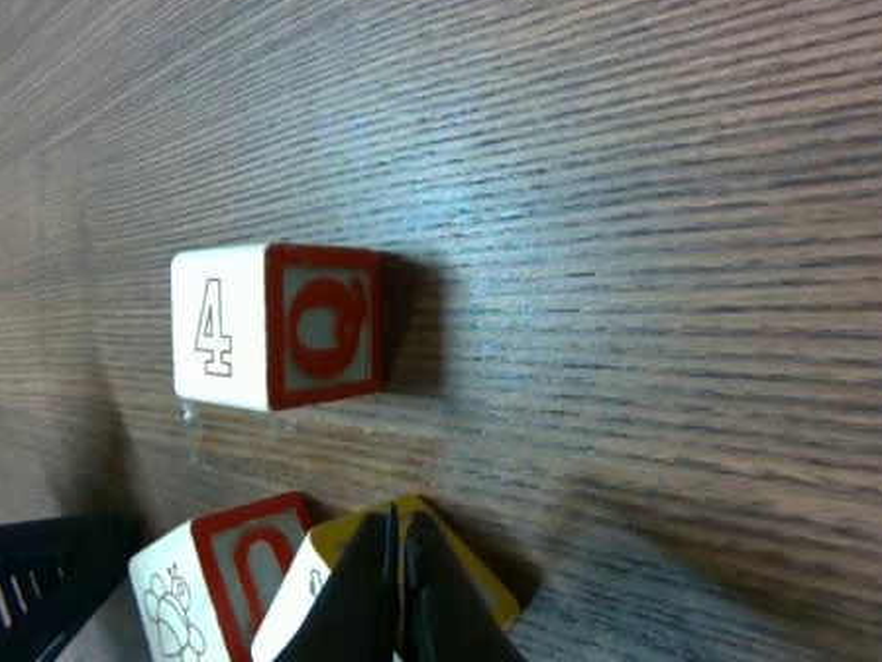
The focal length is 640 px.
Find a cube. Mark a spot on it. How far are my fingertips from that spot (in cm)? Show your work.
Where the fingertips would meet: at (399, 540), depth ≈ 9.5 cm
Cube: at (274, 301), depth ≈ 11.0 cm
Ahead = object depth - fingertip depth = 11.0 - 9.5 = 1.5 cm
Right of the fingertips ≈ -2.2 cm
Down from the fingertips ≈ -3.6 cm
Distance = √(ahead² + right² + down²) = √(1.5² + (-2.2)² + (-3.6)²) = 4.5 cm
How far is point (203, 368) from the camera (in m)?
0.121
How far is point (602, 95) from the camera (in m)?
0.101
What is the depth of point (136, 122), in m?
0.195
